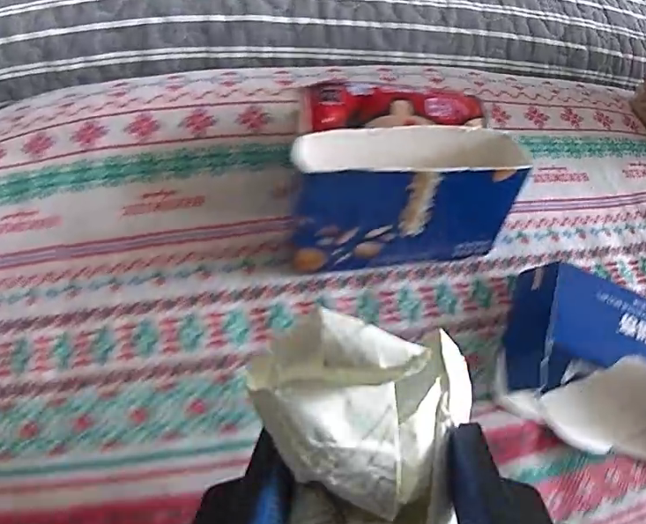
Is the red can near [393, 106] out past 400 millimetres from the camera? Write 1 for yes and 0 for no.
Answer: 0
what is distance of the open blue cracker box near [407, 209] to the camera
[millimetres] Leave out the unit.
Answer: 205
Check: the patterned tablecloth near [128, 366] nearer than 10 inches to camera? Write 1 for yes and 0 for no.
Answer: 1
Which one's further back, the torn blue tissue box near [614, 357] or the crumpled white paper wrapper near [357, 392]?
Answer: torn blue tissue box
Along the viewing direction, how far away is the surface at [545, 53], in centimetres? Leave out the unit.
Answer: 34.5
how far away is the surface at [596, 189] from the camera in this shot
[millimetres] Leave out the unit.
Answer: 285
